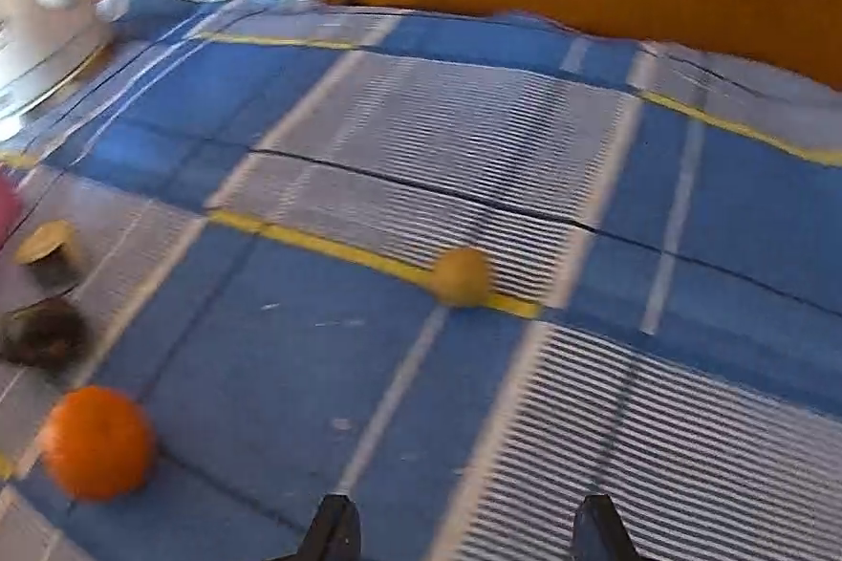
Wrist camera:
Horizontally speaking, is the small yellow fruit near x=459, y=277 between the white ceramic kettle and the right edge of the image? Answer: yes
Does the right half of the photo contain less or more of the white ceramic kettle than the left half? Answer: less
If detections are sorted by top-left-origin y in descending order, which comes first, the white ceramic kettle or the small yellow fruit near x=459, y=277? Answer: the small yellow fruit
